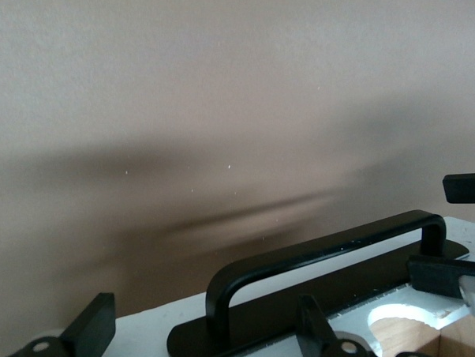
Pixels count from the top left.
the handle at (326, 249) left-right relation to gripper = right
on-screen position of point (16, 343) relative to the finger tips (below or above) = below
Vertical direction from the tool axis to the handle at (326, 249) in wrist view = up
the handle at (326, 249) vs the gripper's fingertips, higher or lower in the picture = higher
